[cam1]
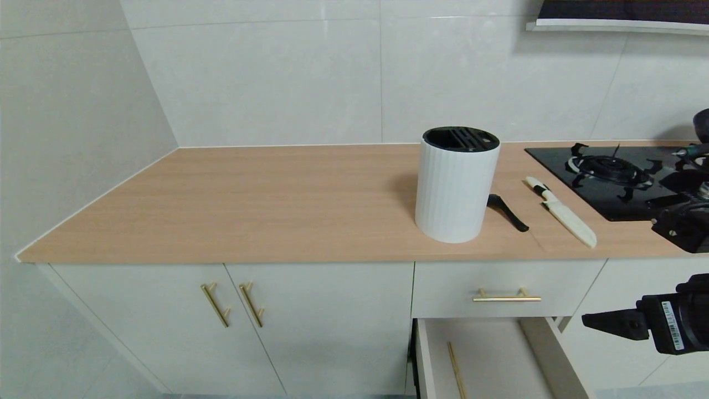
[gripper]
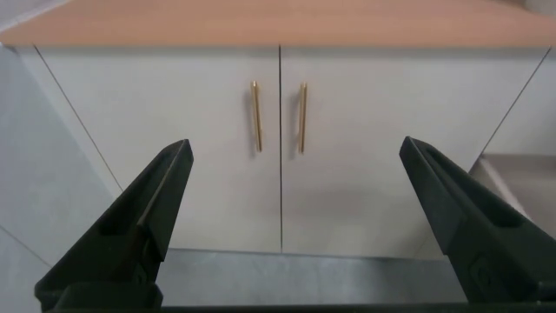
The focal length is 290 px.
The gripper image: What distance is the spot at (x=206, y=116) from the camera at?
19.9 inches.

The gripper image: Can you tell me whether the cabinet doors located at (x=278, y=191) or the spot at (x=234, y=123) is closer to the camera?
The spot at (x=234, y=123).

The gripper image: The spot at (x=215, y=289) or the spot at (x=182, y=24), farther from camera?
The spot at (x=215, y=289).

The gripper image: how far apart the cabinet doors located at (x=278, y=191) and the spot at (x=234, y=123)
8.1 inches.

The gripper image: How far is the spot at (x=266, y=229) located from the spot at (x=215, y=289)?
11.3 inches.

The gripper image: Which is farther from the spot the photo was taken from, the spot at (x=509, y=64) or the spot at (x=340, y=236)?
The spot at (x=340, y=236).

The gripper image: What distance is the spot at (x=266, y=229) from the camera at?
29.9 inches.

